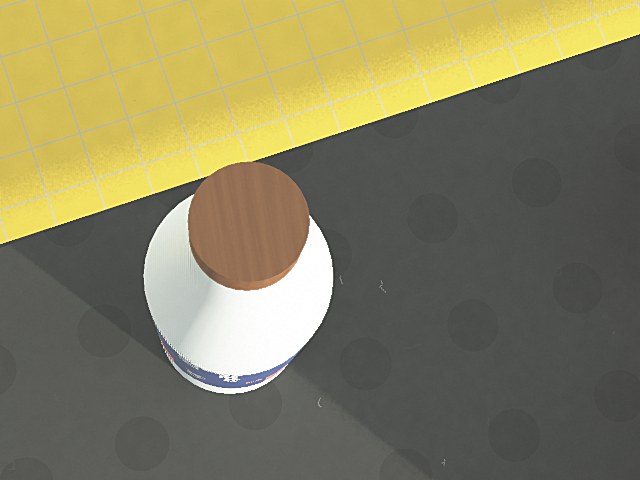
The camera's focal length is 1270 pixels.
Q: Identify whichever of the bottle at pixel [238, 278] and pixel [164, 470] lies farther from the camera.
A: pixel [164, 470]
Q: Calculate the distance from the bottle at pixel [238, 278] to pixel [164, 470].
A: 9.3 inches
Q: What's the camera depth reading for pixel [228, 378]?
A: 17.2 inches
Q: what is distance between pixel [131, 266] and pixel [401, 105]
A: 39.1 inches
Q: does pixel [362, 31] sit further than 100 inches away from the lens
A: no
